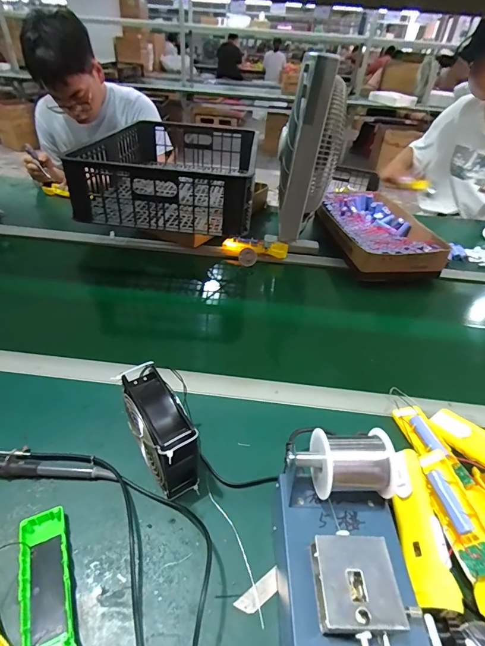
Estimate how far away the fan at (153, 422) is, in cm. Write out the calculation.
Endpoints: (134, 367), (191, 490)
Real size ≈ 16.7 cm
Apparent size = √((191 − 134)² + (490 − 367)²) = 136 px
Focal length ≈ 350 px
Depth = focal length × real size ÷ apparent size = 350 × 16.7 ÷ 136 = 43.0 cm
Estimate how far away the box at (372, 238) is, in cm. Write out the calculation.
Endpoints: (327, 194), (434, 277)
Real size ≈ 37.8 cm
Apparent size = √((434 − 327)² + (277 − 194)²) = 135 px
Depth = focal length × real size ÷ apparent size = 350 × 37.8 ÷ 135 = 98.0 cm
